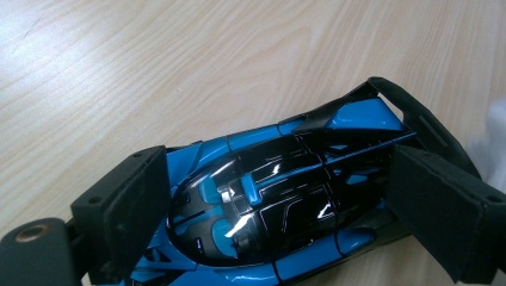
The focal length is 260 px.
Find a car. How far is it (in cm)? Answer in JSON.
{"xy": [279, 211], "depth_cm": 8.9}
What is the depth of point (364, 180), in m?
0.097
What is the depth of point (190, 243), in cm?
9.0
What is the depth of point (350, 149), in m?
0.104
